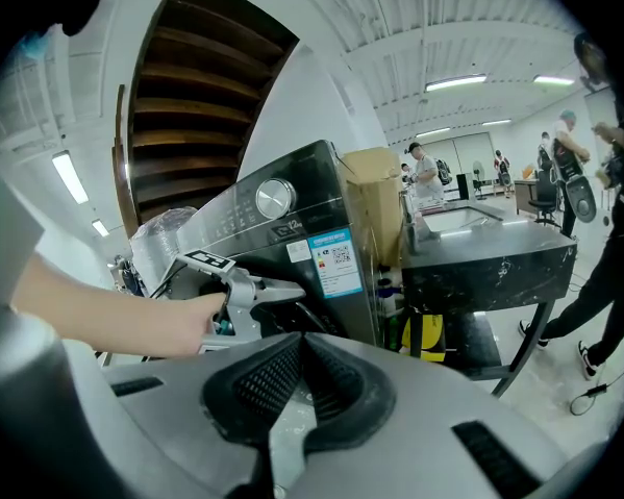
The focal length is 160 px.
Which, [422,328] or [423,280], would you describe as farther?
[422,328]

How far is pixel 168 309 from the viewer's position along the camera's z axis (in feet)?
0.381

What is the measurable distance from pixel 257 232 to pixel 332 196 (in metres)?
0.149

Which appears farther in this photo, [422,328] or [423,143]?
[423,143]

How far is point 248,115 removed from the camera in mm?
1340

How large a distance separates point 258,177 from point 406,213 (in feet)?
2.407

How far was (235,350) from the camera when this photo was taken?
0.074 metres

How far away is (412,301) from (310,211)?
35.2 centimetres

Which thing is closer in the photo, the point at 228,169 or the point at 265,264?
the point at 265,264

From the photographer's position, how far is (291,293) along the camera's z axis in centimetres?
22.2

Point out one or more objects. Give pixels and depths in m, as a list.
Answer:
- machine (284, 231): 0.259 m

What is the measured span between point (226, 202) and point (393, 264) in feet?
2.755

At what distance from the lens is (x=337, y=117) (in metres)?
1.131

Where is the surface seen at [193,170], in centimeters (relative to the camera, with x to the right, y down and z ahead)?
(-121.8, -82.9, 129.3)

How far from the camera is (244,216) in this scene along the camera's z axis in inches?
10.95

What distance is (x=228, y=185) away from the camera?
1.833 m

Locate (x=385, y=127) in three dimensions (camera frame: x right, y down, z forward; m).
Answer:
(2.219, -3.641, 3.805)

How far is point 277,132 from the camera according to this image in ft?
4.499
